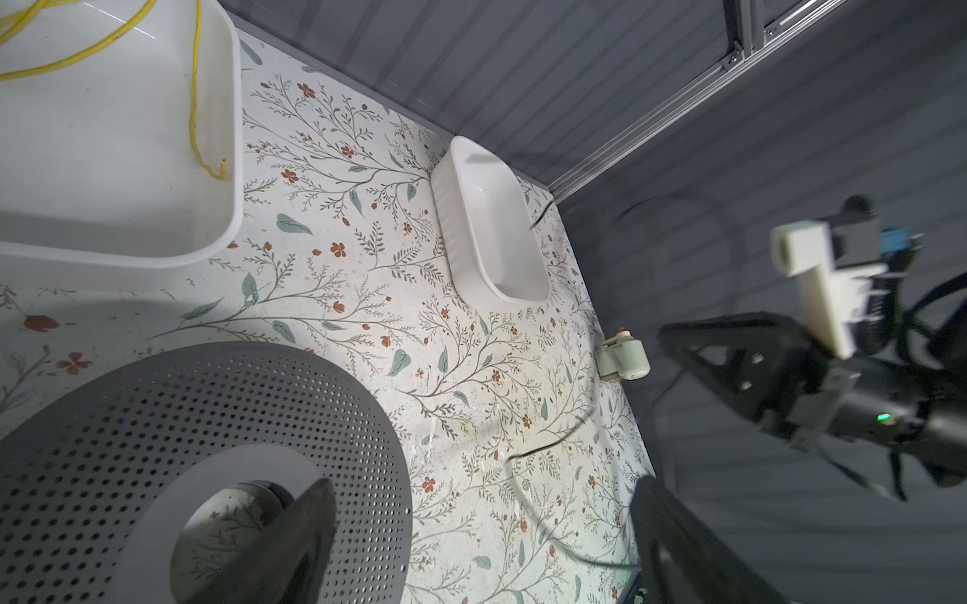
**Question:** Which of the gripper's sides, left or right, faces away from the grey perforated spool from the wrist camera's view?
**Answer:** right

**Question:** From the camera's view, which way, right or left, would the gripper need to slide to meet the grey perforated spool?
**Answer:** left

